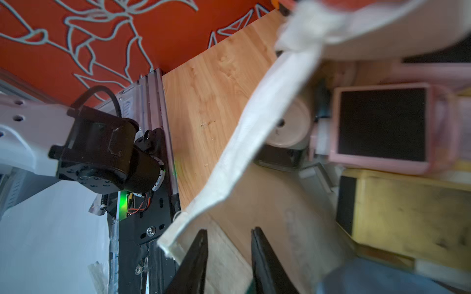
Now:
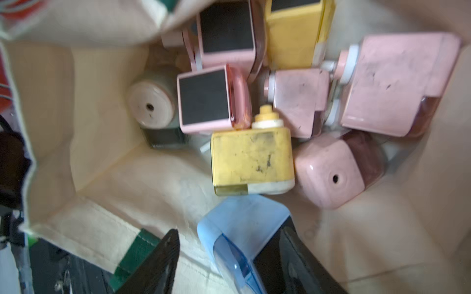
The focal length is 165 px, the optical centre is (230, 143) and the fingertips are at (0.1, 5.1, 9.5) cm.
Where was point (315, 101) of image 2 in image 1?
out of view
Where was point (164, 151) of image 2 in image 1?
[268, 170]
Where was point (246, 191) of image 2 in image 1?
[410, 268]
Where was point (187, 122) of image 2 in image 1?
[343, 151]
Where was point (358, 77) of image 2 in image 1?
out of view
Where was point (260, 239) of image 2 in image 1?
out of view
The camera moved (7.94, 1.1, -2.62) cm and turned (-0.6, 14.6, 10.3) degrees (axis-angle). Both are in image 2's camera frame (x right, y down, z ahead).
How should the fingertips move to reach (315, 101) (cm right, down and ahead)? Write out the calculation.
Same point in image 1: out of view, so can't triangulate
Depth by eye: about 18.2 cm
Right of the camera: about 9.4 cm
Down from the camera: about -4.3 cm
Offset = (right, down, depth) - fingertips = (9.4, -4.3, 18.2) - (0.1, 5.1, 9.5) = (9.3, -9.4, 8.7) cm
Would the fingertips close on that exact spot? no
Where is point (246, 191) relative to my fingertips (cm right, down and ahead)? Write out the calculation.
Same point in image 1: (410, 268)
Lens distortion: small
With the camera's turn undone = (410, 268) rotated by (0.6, -14.6, -10.3) degrees = (350, 216)
Shift in x = 350 - 246 = 104 px
Pixels from centre = 350 - 230 = 120 px
Depth = (focal length * move right - pixels from centre * move ahead) / shift = (165 * 7.94 - 120 * (-2.62)) / 104 = (1310.1 - (-314.4)) / 104 = 1624.5 / 104 = 15.6 cm
Right of the camera: about 1.5 cm
Down from the camera: about 4.2 cm
Offset = (right, down, depth) - fingertips = (1.5, 4.2, 15.6) - (0.1, 5.1, 9.5) = (1.4, -0.9, 6.1) cm
Would the fingertips close on that exact spot? no
